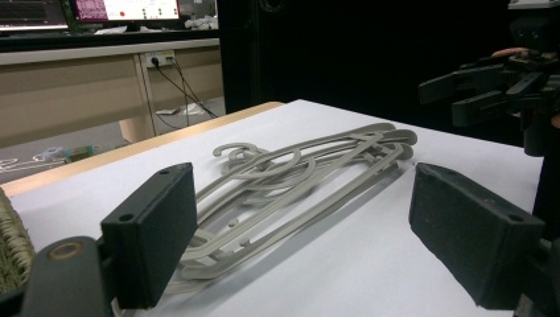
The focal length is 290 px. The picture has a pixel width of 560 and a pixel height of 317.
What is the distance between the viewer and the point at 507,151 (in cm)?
46.8

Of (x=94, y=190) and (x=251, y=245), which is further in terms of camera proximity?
(x=94, y=190)

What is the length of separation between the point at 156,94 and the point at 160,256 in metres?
1.81

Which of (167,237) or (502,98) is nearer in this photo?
(167,237)

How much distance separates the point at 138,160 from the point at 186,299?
0.964 feet

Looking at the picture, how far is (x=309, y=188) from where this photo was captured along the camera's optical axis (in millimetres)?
359

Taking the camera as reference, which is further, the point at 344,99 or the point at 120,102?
the point at 120,102

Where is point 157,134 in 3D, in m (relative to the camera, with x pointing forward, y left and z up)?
(1.799, 0.768, 0.155)

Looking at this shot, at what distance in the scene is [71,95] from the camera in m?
1.43

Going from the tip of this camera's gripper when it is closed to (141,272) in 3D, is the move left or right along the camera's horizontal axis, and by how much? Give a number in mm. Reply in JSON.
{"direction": "left", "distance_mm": 42}

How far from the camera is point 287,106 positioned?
2.336 ft

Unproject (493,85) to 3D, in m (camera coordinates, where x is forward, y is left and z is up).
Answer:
(0.307, -0.231, 0.080)

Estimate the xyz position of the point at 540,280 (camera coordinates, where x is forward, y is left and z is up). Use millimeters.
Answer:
(62, -57, -27)

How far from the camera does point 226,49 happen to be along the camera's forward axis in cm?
152.2

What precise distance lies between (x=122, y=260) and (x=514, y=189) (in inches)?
18.12

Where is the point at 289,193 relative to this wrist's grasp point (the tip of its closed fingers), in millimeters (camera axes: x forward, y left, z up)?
(225, -2, -34)

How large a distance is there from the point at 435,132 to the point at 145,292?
0.58m

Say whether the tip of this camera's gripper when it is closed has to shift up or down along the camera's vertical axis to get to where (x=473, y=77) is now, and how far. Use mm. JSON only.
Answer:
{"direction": "up", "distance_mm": 98}

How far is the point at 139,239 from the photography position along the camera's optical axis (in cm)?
6.6

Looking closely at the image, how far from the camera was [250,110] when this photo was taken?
75.2cm

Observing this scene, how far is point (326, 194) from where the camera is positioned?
1.220ft

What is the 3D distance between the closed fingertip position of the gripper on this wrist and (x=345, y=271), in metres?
0.18

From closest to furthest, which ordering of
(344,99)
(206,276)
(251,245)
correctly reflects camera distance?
1. (206,276)
2. (251,245)
3. (344,99)

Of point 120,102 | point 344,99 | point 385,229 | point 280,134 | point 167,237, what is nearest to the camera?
point 167,237

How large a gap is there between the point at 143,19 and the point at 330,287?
2342mm

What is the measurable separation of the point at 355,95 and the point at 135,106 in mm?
1250

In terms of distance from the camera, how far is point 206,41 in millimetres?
1678
